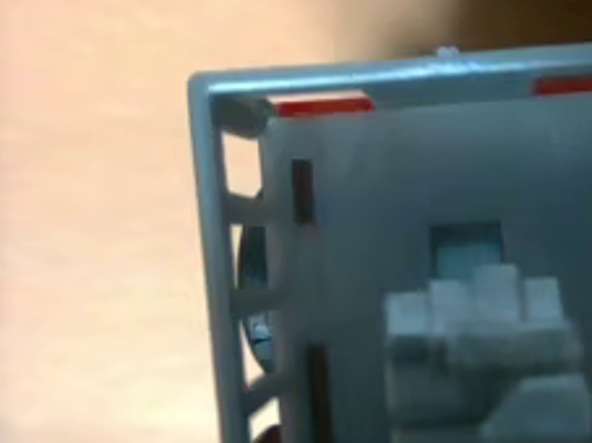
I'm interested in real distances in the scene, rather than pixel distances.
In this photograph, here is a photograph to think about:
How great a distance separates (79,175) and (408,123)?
0.394ft

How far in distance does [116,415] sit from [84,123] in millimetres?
60

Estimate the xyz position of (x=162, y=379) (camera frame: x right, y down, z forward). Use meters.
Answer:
(-0.026, 0.032, 0.183)

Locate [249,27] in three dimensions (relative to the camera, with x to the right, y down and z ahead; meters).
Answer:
(-0.008, -0.038, 0.169)

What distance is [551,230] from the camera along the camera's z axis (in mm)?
71

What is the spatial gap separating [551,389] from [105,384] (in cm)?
13.7

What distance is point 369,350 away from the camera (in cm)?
7.5

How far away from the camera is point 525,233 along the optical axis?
7.2 cm

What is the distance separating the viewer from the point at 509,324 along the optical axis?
6.5 centimetres

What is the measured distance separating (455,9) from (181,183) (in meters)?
0.064

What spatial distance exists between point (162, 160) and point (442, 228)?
111 mm

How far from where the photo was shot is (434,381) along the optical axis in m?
0.066

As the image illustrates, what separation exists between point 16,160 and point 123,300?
0.035 m

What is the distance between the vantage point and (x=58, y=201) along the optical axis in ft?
0.607

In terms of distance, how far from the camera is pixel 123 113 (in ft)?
0.587

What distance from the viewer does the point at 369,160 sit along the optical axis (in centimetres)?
7.6

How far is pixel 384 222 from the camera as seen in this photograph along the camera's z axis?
0.247 feet

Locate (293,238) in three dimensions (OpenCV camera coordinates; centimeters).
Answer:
(0.0, 0.1, 7.8)
